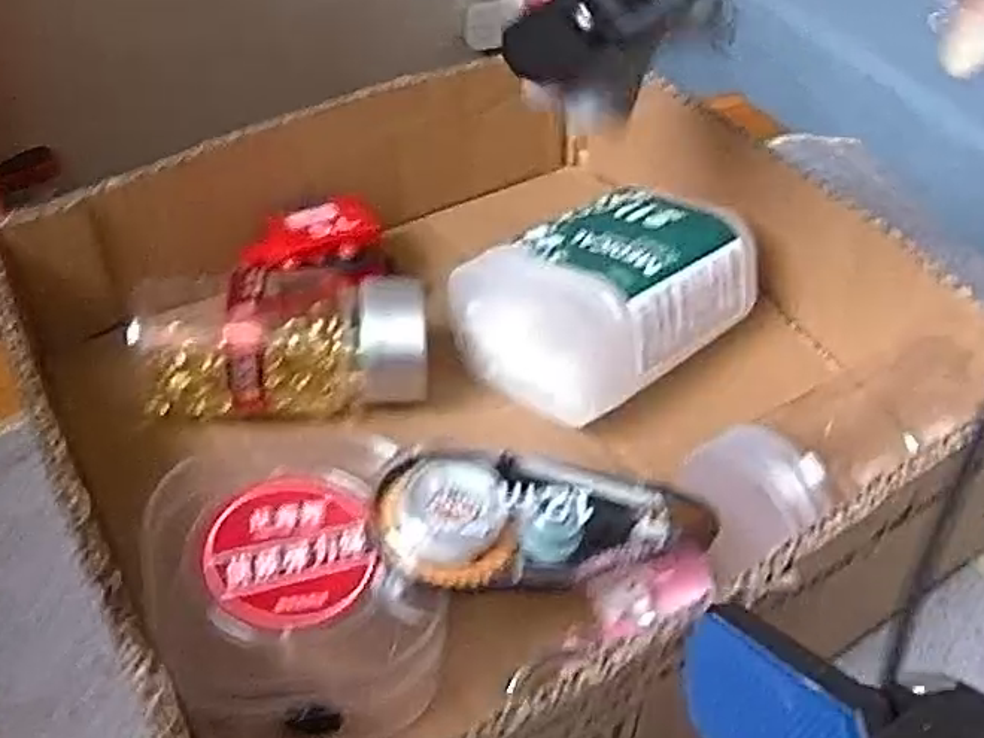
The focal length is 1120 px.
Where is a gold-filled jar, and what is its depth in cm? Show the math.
Location: (282, 345)
Opposite edges: (132, 346), (427, 342)
Span in the image = sqrt((427 - 132)^2 + (346 - 342)^2) = 295 px
True span: about 9.3 cm
Depth = focal length * true span / span in the image = 1120 * 9.3 / 295 = 35.3 cm
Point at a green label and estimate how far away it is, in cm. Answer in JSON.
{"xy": [649, 239], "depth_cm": 34.1}
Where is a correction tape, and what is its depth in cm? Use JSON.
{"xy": [535, 525], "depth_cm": 26.6}
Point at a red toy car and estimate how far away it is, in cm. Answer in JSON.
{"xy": [319, 234], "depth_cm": 40.1}
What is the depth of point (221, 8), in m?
1.147
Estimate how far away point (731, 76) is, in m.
0.948
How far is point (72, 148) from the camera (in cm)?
116.3
